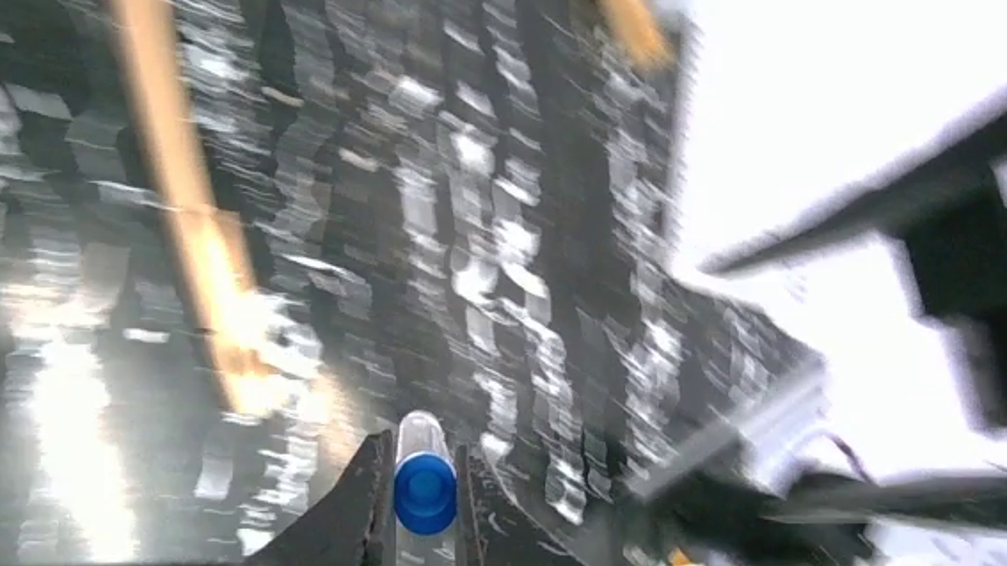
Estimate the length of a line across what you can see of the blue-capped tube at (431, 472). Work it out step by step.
True size ≈ 1.1 cm
Edge pixels: (396, 472), (453, 472)
Apparent size = 453 - 396 = 57 px
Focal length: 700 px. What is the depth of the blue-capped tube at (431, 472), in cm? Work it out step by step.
Depth = focal length * true size / apparent size = 700 * 1.1 / 57 = 13.5 cm
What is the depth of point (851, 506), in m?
0.236
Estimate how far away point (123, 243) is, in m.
0.280
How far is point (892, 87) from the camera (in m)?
0.614
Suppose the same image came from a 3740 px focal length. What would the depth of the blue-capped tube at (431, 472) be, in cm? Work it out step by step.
Depth = focal length * true size / apparent size = 3740 * 1.1 / 57 = 72.2 cm
